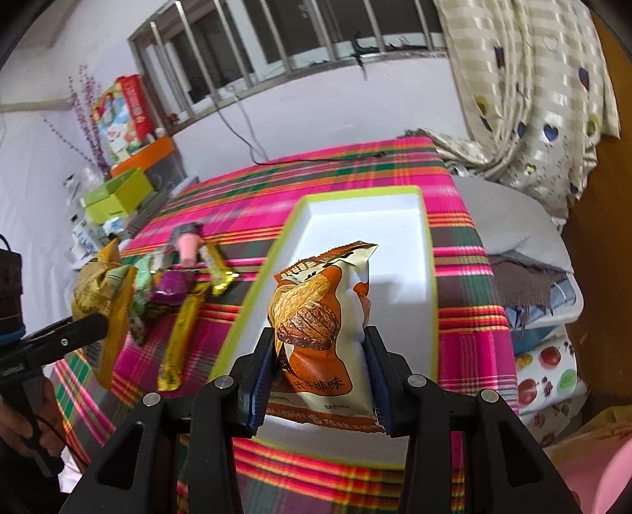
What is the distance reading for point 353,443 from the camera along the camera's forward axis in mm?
131

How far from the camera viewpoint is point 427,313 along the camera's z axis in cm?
18.6

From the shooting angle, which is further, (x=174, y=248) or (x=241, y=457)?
(x=174, y=248)

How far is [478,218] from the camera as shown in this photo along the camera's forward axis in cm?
50.9

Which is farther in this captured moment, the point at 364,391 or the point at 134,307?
the point at 134,307

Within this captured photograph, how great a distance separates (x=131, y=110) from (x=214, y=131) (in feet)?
1.19

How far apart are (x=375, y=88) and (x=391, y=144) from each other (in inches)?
9.27

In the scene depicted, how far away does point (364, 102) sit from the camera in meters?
0.62

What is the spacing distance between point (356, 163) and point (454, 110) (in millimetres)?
411

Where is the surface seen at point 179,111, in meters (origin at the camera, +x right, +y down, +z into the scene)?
(-0.564, -0.607, 0.792)

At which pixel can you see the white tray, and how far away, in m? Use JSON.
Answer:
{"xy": [360, 220], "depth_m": 0.306}

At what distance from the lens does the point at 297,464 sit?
0.13 meters

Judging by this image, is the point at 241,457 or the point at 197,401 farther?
the point at 241,457

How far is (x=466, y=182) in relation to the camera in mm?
576

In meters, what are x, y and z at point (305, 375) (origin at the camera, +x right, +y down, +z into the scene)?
(-0.004, 0.047, 0.091)

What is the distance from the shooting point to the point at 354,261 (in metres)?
0.12

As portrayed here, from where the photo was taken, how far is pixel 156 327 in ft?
0.90

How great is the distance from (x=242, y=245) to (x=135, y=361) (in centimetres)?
22.6
